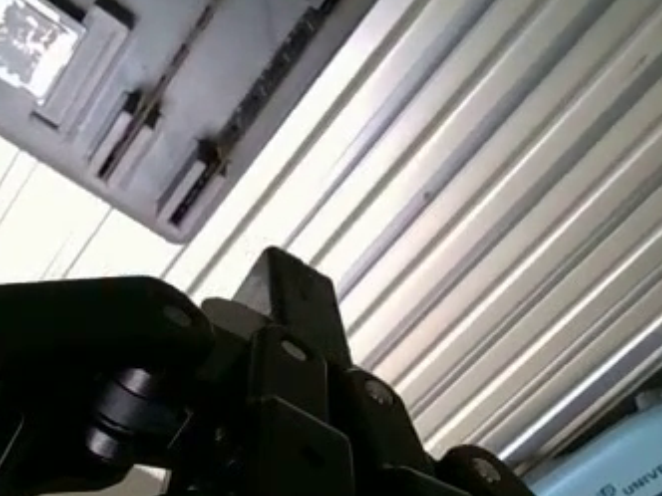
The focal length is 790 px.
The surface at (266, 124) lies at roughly 35.0 centimeters from the camera.
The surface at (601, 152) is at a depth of 37.5 centimeters.
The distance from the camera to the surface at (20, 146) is 33.9 centimeters.
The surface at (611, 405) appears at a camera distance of 43.6 centimeters.
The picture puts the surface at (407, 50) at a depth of 34.7 centimeters.
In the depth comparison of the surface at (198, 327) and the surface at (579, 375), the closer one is the surface at (198, 327).
